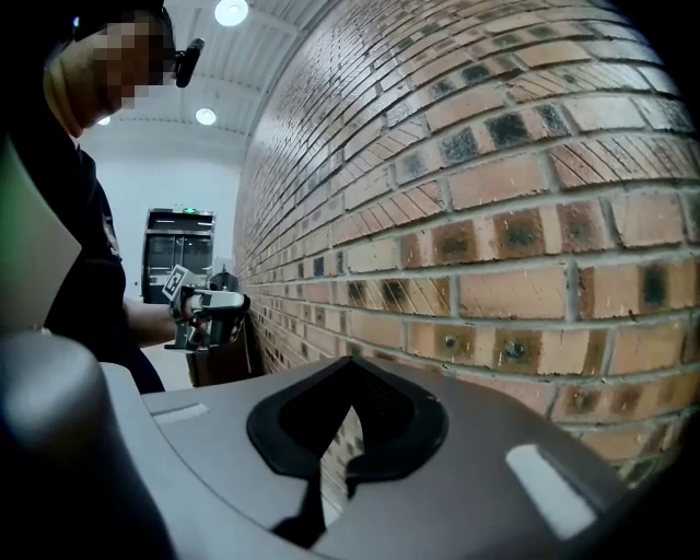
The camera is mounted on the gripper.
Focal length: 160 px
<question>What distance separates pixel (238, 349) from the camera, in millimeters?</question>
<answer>971 mm</answer>
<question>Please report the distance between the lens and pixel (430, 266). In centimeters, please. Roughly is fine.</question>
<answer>20 cm</answer>
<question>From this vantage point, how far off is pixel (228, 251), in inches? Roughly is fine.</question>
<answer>143 in</answer>
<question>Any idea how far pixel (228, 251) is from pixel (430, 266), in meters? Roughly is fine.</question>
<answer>4.81 m</answer>
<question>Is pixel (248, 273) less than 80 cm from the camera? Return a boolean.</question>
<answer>false</answer>
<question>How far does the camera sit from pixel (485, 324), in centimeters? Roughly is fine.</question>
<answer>15 cm</answer>
